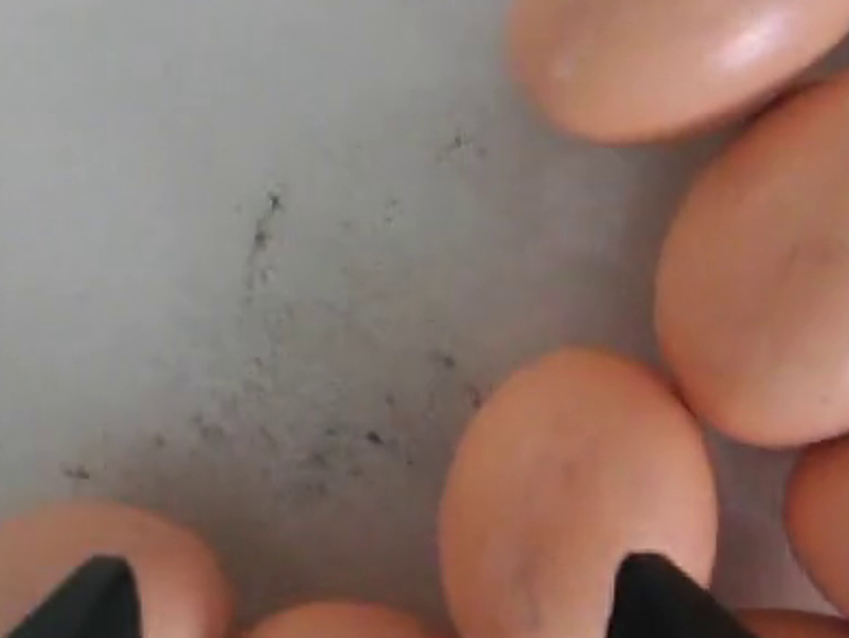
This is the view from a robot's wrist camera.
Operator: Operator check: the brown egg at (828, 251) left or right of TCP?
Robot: Right
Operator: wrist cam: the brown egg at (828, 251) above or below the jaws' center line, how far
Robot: Up by 3.2 centimeters
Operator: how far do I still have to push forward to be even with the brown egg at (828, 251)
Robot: 4.1 centimeters
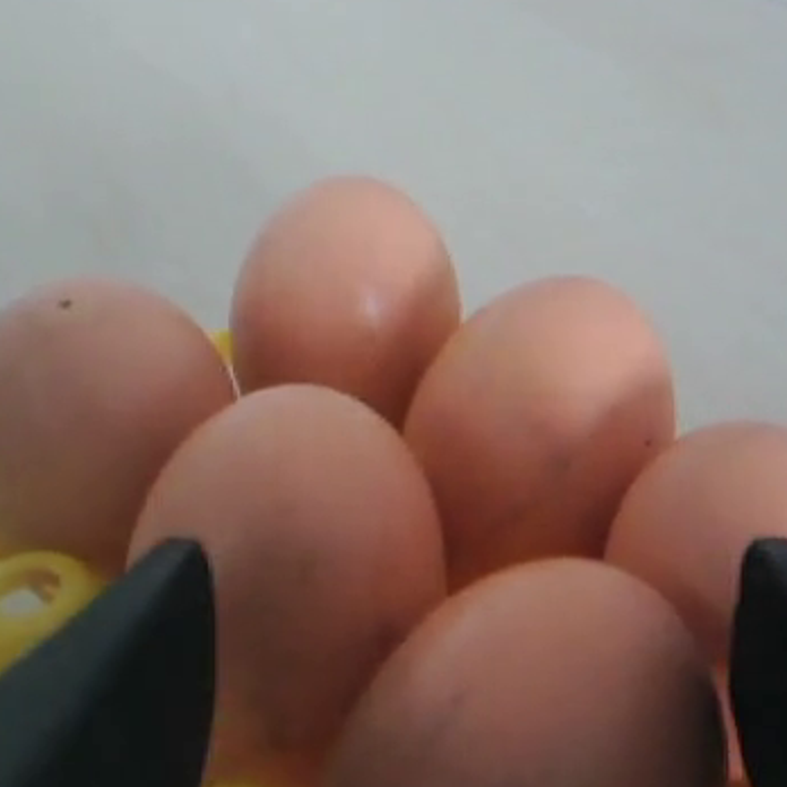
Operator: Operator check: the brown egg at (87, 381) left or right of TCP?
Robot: Left
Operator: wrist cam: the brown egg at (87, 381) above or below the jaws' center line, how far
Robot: Up by 0.7 centimeters
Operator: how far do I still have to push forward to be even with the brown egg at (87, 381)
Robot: 4.8 centimeters
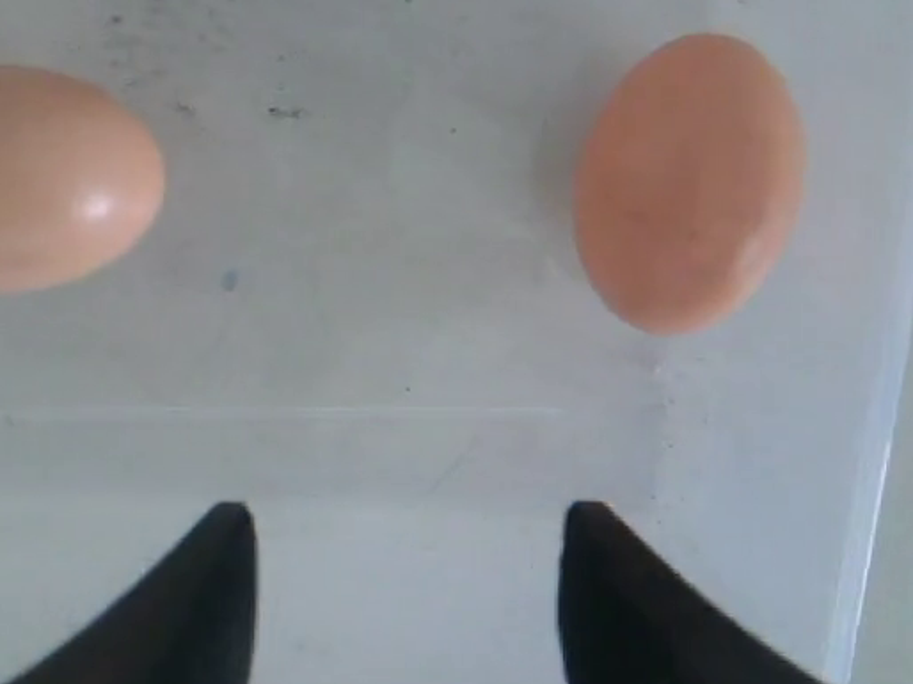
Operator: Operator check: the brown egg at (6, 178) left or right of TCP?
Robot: Left
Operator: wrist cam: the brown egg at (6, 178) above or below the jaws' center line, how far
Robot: Up by 4.5 centimeters
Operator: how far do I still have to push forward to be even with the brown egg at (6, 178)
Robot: 4.4 centimeters
